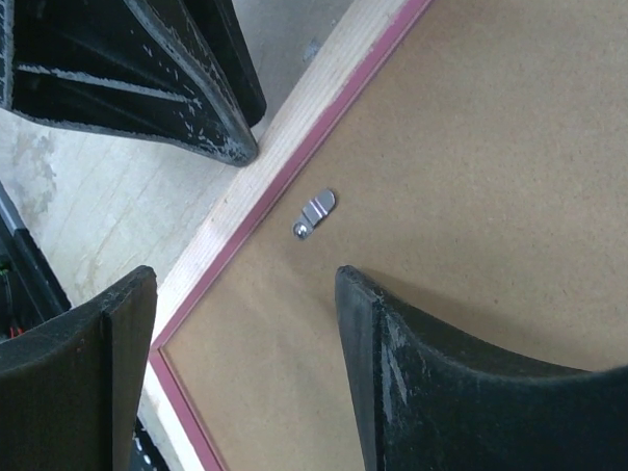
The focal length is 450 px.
the brown backing board @ x=497, y=161 axial distance ahead of gripper - 12mm
lateral correction for the small metal clip @ x=320, y=205 - Right 27mm
the small metal clip @ x=320, y=205 forward separation from the gripper tips along the tool axis - 27mm
